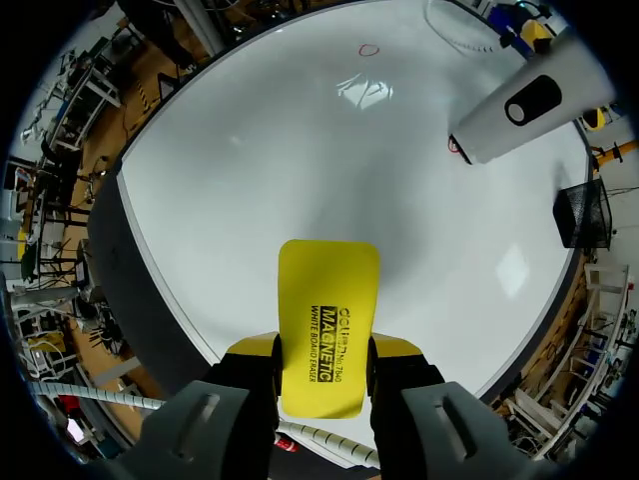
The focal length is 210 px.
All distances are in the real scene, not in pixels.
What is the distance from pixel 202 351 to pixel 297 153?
0.740ft

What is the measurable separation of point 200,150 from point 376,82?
210 mm

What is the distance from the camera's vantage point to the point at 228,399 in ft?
0.164

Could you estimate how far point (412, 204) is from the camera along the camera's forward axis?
173 mm

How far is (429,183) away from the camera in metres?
0.172

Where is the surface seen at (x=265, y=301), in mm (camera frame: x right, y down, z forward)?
(-53, 50, 176)

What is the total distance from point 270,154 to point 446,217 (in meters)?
0.175

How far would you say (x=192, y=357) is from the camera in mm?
181

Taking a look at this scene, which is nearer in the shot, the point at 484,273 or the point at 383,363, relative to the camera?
the point at 383,363

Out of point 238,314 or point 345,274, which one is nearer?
point 345,274

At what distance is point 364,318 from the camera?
97mm

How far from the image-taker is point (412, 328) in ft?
0.556

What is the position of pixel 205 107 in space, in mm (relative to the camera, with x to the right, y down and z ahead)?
(-148, -169, 188)

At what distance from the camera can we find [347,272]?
0.100 meters

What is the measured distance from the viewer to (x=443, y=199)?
6.75 inches

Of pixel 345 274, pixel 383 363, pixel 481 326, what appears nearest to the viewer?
pixel 383 363

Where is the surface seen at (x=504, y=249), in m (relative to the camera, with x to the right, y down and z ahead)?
(0.195, 0.005, 0.166)

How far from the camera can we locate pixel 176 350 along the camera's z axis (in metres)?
0.183

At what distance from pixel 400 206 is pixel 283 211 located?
0.336 ft

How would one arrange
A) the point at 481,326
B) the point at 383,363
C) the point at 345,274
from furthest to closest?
the point at 481,326, the point at 345,274, the point at 383,363

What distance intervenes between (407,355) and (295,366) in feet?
0.184

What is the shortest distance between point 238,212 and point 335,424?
0.244m
